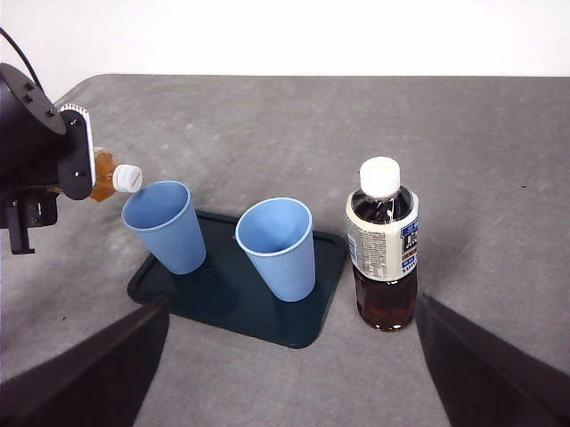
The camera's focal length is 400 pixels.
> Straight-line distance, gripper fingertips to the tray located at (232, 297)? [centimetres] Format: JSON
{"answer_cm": 38.1}
